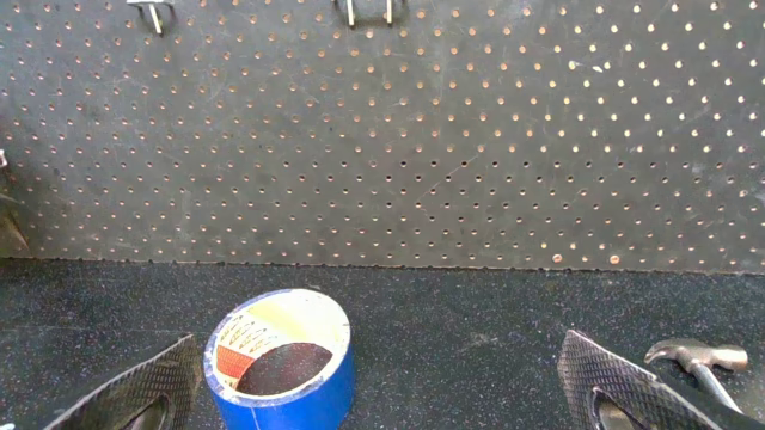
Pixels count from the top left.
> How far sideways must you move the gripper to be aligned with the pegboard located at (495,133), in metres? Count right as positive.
+0.088
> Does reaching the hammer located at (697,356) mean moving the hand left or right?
right
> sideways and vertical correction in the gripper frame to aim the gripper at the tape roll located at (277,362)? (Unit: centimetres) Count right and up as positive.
(-7.8, -15.6)
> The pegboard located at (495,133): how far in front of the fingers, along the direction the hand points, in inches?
9.4
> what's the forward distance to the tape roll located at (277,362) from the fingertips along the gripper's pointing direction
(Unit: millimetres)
128
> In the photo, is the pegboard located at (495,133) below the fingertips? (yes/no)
No.
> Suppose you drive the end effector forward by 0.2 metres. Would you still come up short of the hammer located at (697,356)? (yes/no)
No.
